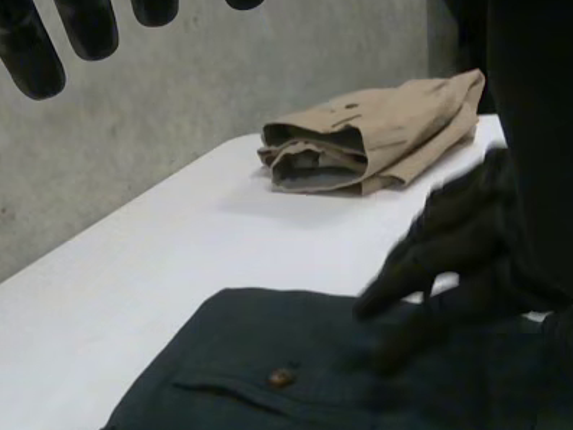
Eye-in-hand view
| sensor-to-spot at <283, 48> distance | 113 centimetres |
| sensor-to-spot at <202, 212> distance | 71 centimetres |
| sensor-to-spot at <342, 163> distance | 64 centimetres |
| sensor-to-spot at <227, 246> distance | 60 centimetres |
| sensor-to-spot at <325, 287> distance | 47 centimetres |
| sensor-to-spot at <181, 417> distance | 34 centimetres |
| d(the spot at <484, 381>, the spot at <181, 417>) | 18 centimetres |
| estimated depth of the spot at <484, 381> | 32 centimetres |
